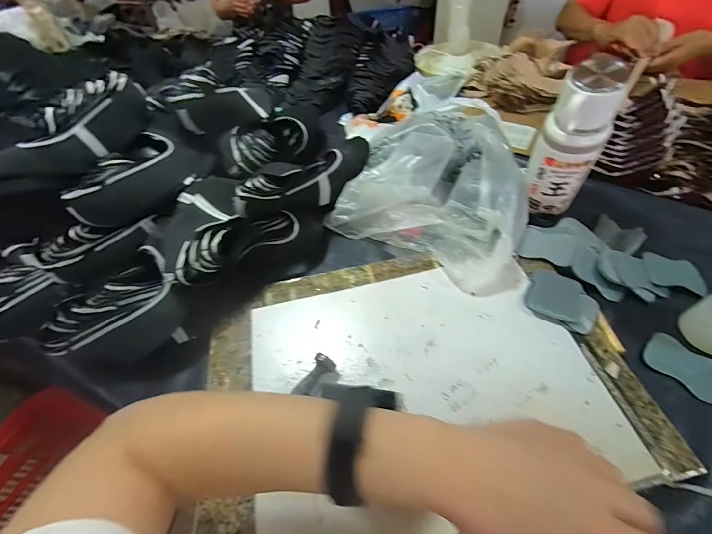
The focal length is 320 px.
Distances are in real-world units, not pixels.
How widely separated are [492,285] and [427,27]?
2255 millimetres

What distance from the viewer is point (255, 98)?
0.603m

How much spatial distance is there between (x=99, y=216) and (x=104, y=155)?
0.113m

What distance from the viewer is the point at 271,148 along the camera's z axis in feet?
1.919

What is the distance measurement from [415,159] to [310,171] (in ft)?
0.555

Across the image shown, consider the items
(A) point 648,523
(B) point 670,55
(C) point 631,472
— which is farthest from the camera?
(B) point 670,55

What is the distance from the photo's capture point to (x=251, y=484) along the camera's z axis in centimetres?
19.6

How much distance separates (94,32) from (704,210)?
2051 millimetres

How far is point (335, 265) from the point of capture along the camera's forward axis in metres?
0.528

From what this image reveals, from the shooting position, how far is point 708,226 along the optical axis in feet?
1.630

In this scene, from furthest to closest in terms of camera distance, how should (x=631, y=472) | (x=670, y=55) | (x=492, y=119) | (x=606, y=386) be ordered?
(x=670, y=55), (x=492, y=119), (x=606, y=386), (x=631, y=472)

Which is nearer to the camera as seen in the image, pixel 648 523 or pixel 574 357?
pixel 648 523

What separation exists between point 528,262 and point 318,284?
1.014ft

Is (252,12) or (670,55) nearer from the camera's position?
(670,55)

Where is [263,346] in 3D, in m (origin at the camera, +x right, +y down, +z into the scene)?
(-0.119, 0.103, 0.418)

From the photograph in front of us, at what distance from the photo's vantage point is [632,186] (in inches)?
21.37

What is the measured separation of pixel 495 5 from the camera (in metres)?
1.600

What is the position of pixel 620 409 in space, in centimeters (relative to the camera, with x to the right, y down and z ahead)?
(28.5, 15.3, 34.7)

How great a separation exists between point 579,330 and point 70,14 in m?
2.004

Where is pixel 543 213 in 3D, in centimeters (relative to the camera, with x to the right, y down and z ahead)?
(31.2, -8.8, 53.5)

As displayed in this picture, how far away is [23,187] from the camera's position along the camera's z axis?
448 millimetres

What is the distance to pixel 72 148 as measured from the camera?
18.56 inches

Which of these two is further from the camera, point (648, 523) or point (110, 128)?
point (110, 128)
